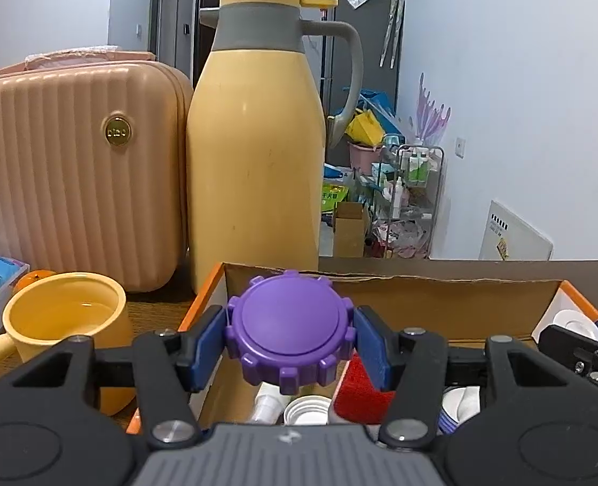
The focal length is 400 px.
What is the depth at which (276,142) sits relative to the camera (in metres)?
0.34

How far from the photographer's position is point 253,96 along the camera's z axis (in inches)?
12.84

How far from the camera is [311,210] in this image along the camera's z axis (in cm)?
39.3

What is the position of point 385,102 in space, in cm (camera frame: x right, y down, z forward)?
(55.1, -88.1, 237.1)

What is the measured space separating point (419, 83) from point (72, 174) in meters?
2.33

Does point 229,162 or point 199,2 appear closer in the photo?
point 229,162

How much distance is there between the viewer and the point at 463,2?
1509 mm

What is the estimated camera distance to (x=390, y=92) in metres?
2.73

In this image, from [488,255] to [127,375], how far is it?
1.50 meters

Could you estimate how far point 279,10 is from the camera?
0.31m

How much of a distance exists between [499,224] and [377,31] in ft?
6.26

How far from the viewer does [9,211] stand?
1.100ft

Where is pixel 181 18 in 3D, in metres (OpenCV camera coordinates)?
(-1.220, -2.304, 3.542)

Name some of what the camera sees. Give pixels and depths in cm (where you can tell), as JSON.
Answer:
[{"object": "yellow mug", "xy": [63, 331]}, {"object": "purple toothed lid", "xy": [290, 331], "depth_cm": 13.4}, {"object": "orange-edged cardboard box", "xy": [400, 288], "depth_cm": 33.6}, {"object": "peach ribbed case", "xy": [58, 170], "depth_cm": 32.4}, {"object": "tall yellow thermos jug", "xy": [258, 149], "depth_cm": 33.8}]

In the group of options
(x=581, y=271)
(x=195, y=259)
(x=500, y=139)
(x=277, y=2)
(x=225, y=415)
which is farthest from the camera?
(x=500, y=139)

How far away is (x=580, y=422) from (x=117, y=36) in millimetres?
2867

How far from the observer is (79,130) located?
31.1cm

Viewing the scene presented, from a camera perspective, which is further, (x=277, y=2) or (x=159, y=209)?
(x=159, y=209)
